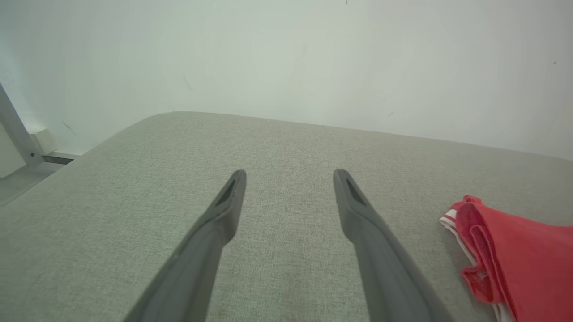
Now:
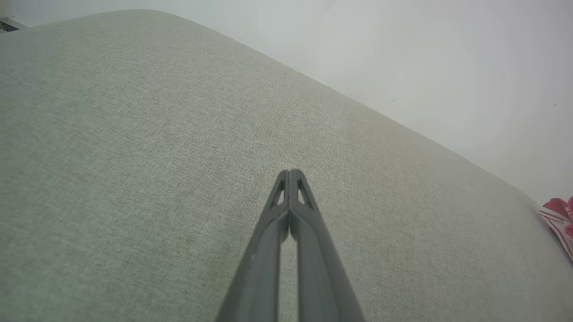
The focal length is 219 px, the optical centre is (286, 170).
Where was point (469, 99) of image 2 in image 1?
[464, 88]
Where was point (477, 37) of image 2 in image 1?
[445, 33]
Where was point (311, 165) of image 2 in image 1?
[317, 210]
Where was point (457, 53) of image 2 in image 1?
[432, 53]
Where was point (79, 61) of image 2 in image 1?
[111, 181]
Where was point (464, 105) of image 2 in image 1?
[462, 95]
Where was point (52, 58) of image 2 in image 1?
[90, 185]
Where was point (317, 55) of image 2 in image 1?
[304, 100]
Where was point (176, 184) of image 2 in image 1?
hidden
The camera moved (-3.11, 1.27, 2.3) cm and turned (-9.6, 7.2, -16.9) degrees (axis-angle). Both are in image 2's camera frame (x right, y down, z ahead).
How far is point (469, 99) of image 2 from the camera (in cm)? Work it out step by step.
Match in image 1: (464, 88)
Lens distortion: too large to triangulate
Depth by eye ≈ 57.6 cm
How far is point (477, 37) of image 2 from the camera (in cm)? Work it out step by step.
Match in image 1: (445, 33)
Lens distortion: too large to triangulate
Depth by eye ≈ 48.6 cm
